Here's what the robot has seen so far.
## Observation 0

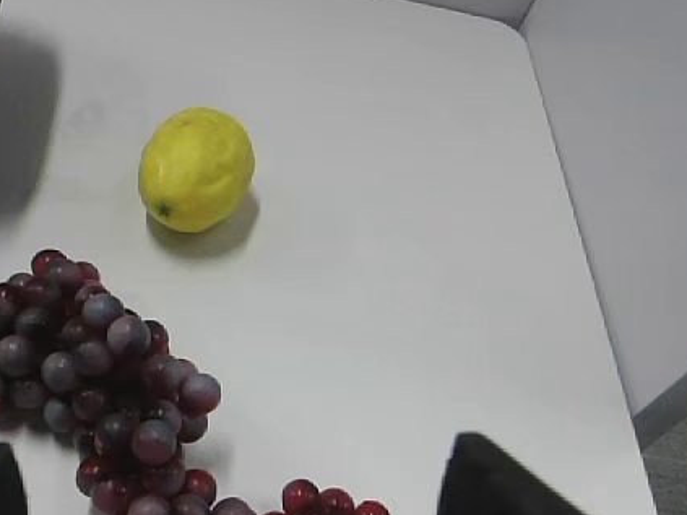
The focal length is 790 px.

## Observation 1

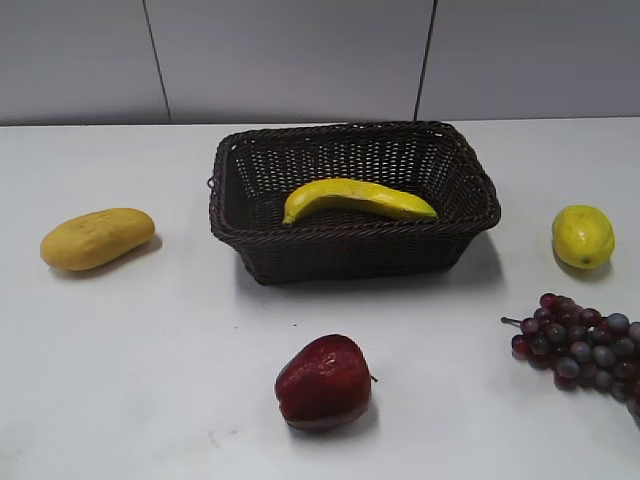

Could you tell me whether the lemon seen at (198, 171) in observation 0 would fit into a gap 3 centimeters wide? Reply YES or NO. NO.
